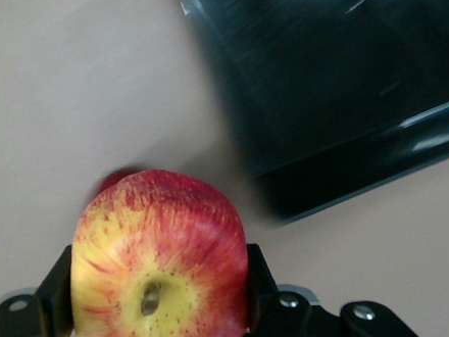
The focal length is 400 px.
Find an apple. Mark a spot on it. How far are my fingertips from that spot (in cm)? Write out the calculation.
Where the fingertips would meet: pixel (164, 262), depth ≈ 16.4 cm
Apple: pixel (159, 272), depth ≈ 12.6 cm
Ahead = object depth − fingertip depth = 12.6 − 16.4 = -3.8 cm
Right of the fingertips ≈ 0.1 cm
Down from the fingertips ≈ -1.1 cm
Straight-line distance = √(ahead² + right² + down²) = √((-3.8)² + 0.1² + (-1.1)²) = 4.0 cm
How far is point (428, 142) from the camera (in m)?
0.36
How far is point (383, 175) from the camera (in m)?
0.35
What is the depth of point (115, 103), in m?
0.33
